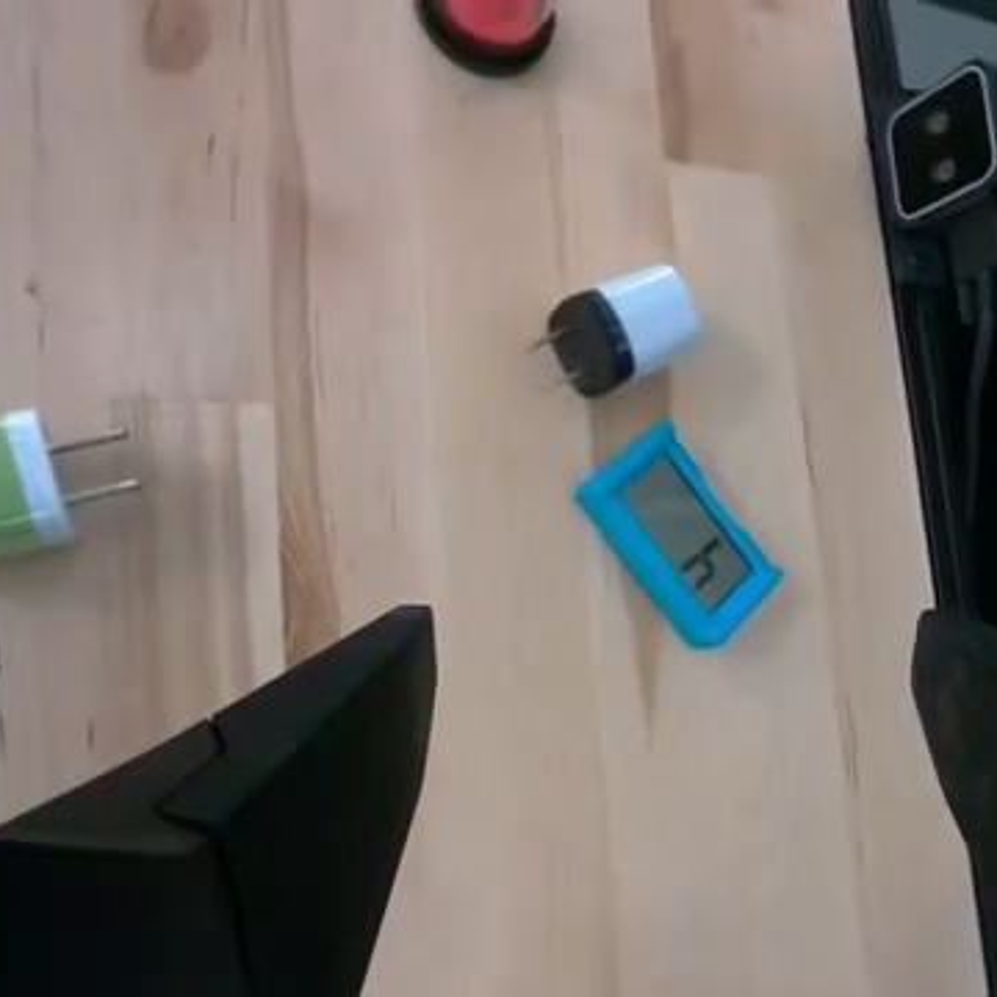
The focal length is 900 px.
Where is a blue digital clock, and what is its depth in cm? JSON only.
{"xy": [685, 549], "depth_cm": 27.6}
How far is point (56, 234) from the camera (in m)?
0.228
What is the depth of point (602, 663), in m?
0.272
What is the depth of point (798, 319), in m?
0.324
